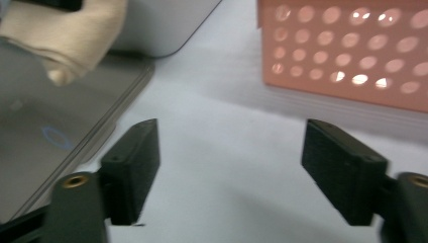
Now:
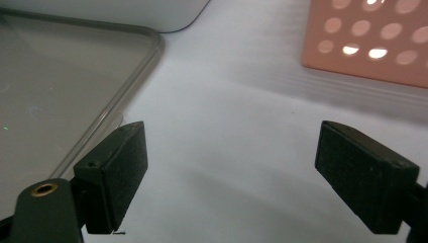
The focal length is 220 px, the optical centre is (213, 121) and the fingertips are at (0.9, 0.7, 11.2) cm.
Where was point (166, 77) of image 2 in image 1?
[153, 94]
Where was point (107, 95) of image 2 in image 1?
[104, 108]
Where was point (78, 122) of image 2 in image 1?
[79, 130]
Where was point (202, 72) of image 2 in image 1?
[183, 90]
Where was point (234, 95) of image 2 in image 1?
[208, 108]
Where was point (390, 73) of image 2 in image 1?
[339, 90]
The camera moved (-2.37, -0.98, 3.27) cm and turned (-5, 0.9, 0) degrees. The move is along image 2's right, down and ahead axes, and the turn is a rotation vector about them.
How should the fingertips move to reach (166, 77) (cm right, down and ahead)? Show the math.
Match in image 1: (153, 94)
Lens distortion: small
Corrected for the turn = (153, 94) rotated by (5, -0.9, 0) degrees = (148, 74)
Disparity in x = 148 - 166 = -18 px
Pixels from centre = 148 - 213 = -65 px
Depth = (focal length * move right - pixels from centre * move ahead) / disparity = (220 * (-2.37) - (-65) * 3.27) / (-18) = (-521.4 - (-212.55)) / (-18) = -308.85 / (-18) = 17.2 cm
Right of the camera = (x - centre x) * depth / focal length = (166 - 213) * 17.2 / 220 = -3.7 cm
Down from the camera = (y - centre y) * depth / focal length = (77 - 121) * 17.2 / 220 = -3.4 cm
From the fingertips = (right, down, depth) - fingertips = (-3.7, -3.4, 17.2) - (0.9, 0.7, 11.2) = (-4.6, -4.1, 6.0) cm
Would the fingertips close on that exact spot? no
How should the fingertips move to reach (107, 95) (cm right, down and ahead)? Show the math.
Match in image 1: (104, 108)
Lens distortion: small
Corrected for the turn = (104, 108) rotated by (5, -0.9, 0) degrees = (99, 88)
Disparity in x = 99 - 107 = -8 px, too small to triangulate
Depth ~ 17.2 cm
Right of the camera = (x - centre x) * depth / focal length = (107 - 213) * 17.2 / 220 = -8.3 cm
Down from the camera = (y - centre y) * depth / focal length = (95 - 121) * 17.2 / 220 = -2.0 cm
From the fingertips = (right, down, depth) - fingertips = (-8.3, -2.0, 17.2) - (0.9, 0.7, 11.2) = (-9.2, -2.7, 6.0) cm
Would the fingertips close on that exact spot? no
